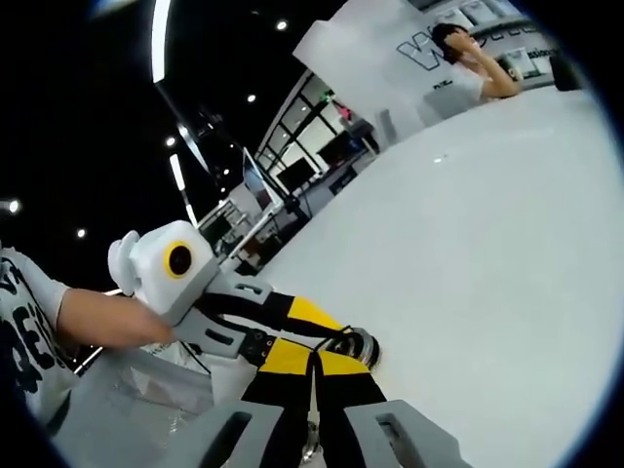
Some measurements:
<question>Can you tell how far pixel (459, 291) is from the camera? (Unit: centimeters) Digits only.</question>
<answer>12.3</answer>
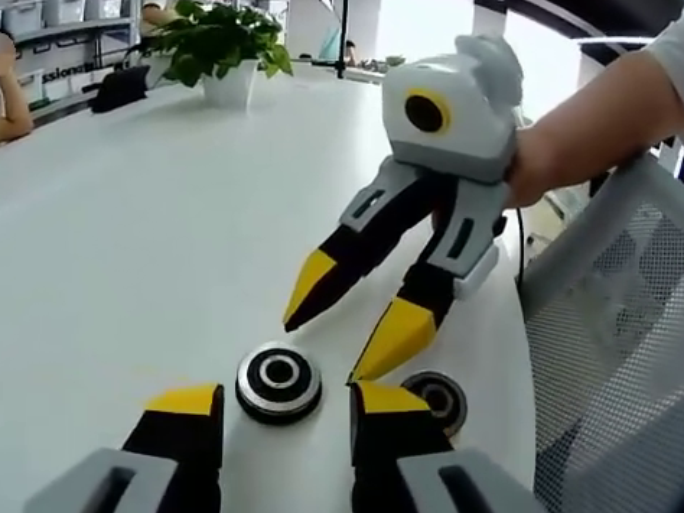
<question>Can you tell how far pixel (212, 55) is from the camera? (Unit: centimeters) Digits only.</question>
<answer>55.3</answer>
